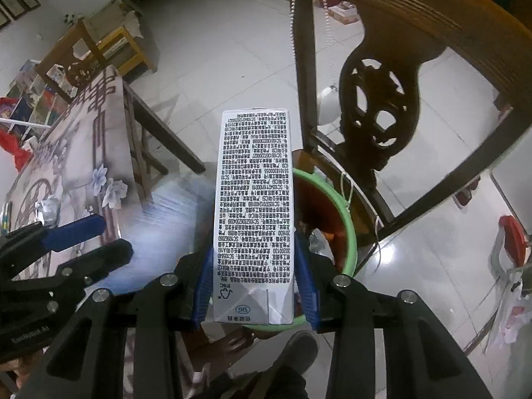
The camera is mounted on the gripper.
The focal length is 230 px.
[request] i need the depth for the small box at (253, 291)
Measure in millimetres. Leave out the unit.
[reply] 95
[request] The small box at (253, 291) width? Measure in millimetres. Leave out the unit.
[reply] 36
